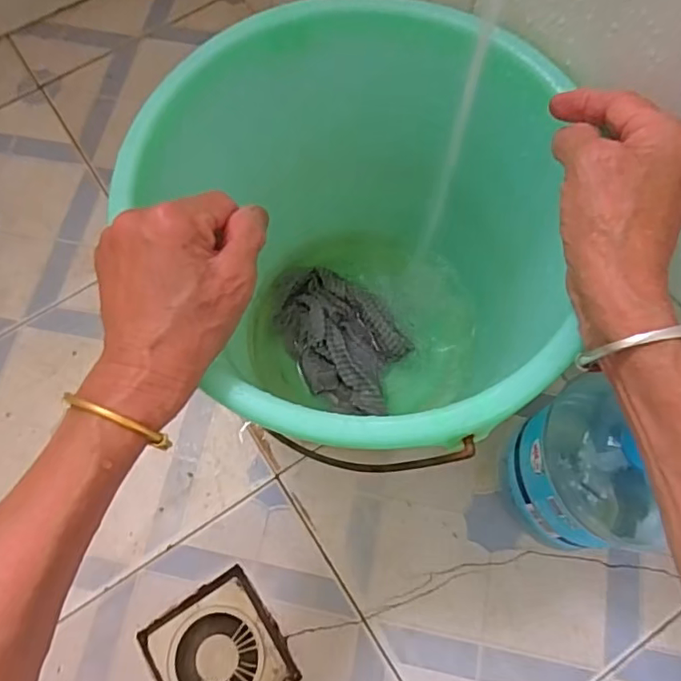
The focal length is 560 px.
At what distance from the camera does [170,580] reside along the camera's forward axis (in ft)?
1.735

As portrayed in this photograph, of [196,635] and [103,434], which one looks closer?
[103,434]

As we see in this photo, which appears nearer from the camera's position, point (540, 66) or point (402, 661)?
point (540, 66)

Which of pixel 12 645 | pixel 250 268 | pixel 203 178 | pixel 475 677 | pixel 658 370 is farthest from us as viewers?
pixel 475 677

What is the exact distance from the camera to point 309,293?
1.876 feet

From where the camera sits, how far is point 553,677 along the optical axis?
0.487m

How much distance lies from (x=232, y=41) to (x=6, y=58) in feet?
1.868

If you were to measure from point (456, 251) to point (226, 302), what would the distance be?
33.6 cm

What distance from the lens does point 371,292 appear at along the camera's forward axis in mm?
574

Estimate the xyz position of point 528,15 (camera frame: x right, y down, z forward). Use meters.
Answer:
(0.122, -0.212, 0.367)

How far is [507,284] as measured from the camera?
0.522 m

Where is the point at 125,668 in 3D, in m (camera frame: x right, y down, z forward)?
(-0.192, 0.292, 0.503)

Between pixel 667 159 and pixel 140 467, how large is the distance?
1.638 ft

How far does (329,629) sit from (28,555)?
1.150 feet

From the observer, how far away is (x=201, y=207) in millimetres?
279

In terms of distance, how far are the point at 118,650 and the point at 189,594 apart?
76 millimetres

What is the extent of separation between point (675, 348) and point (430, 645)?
375mm

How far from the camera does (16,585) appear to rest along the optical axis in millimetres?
218

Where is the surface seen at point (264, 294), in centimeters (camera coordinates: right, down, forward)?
(-7.8, -4.8, 58.4)

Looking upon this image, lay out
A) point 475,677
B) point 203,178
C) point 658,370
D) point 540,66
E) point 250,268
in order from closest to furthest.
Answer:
point 658,370 → point 250,268 → point 540,66 → point 203,178 → point 475,677

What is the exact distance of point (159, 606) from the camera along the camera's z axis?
521mm

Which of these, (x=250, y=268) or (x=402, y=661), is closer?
(x=250, y=268)

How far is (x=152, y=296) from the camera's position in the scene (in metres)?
0.264
